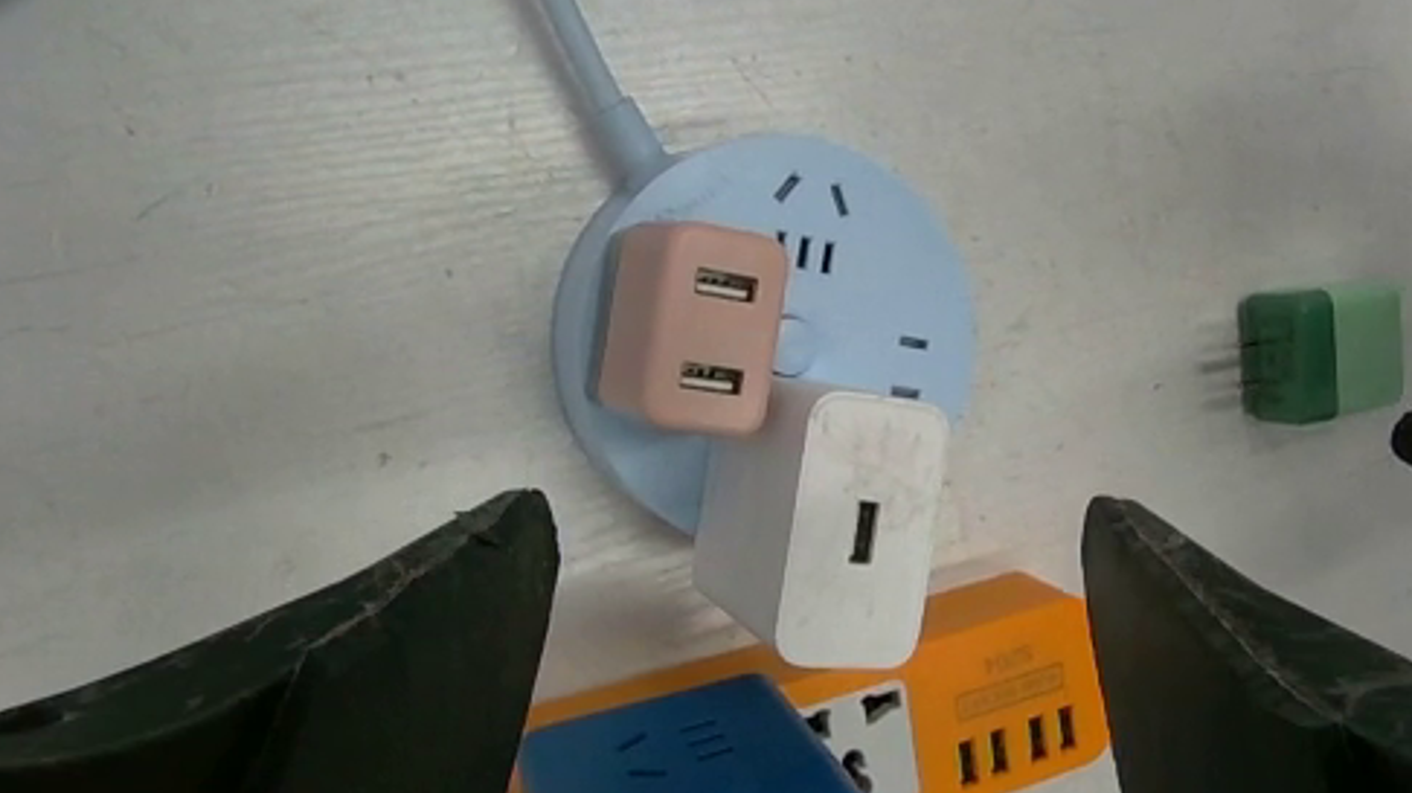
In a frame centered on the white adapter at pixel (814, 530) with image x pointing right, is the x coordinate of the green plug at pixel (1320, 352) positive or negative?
Positive.

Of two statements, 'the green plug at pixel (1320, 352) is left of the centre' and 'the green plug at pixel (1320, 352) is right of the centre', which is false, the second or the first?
The first.

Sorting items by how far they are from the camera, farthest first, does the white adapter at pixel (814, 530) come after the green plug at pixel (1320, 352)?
Yes.

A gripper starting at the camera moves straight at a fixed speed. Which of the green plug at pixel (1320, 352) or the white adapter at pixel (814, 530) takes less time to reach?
The white adapter.

